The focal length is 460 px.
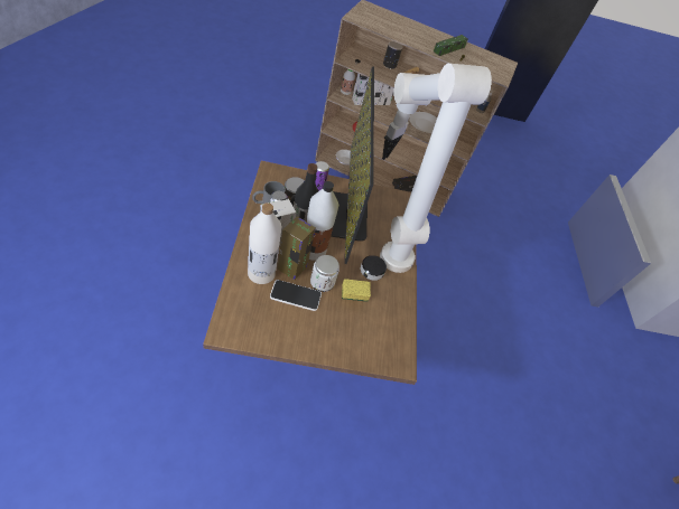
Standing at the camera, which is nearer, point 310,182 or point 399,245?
point 310,182

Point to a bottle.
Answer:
[263,245]

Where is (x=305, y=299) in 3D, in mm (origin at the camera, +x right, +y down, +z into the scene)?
(-107, 140, 1449)

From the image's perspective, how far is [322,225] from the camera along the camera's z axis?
4.648ft

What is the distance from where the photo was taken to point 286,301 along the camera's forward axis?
4.697ft

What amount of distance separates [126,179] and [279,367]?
1311 millimetres

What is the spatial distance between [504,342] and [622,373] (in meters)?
0.61

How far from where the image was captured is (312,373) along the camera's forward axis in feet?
6.48

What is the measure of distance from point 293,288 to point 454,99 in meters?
0.73

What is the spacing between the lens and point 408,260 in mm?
1590

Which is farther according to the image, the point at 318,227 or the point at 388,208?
the point at 388,208

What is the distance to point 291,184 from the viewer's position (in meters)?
1.71

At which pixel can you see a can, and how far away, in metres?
(373,267), 1.541 metres

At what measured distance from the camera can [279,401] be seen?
6.156 feet

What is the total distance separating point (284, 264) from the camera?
4.816 ft

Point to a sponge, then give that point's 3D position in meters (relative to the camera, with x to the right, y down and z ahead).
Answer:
(355, 290), at (0.051, 0.114, 1.472)

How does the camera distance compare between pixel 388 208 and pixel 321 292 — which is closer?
pixel 321 292

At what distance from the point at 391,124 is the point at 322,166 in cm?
28.1

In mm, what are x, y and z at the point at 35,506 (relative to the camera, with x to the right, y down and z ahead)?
(-996, 825, 1521)

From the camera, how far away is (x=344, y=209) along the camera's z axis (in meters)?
1.71
